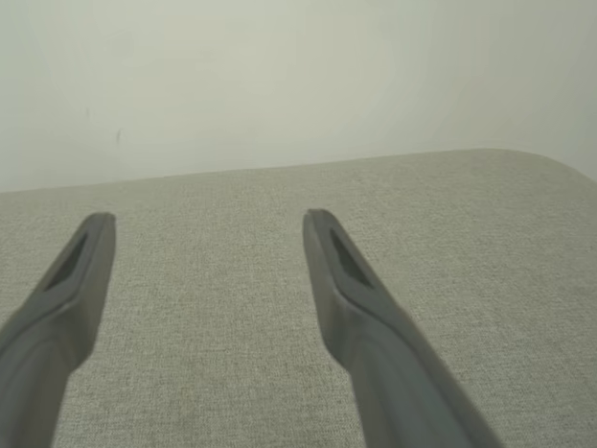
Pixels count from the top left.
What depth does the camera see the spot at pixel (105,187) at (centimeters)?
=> around 44.2 centimeters
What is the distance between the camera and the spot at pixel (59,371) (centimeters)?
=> around 7.6 centimeters
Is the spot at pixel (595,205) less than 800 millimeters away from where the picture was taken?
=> yep
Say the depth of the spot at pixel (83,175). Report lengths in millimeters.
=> around 613 millimeters
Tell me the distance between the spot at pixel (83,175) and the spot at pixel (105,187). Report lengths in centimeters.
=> around 20.4 centimeters
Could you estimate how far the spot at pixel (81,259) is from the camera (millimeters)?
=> around 91 millimeters
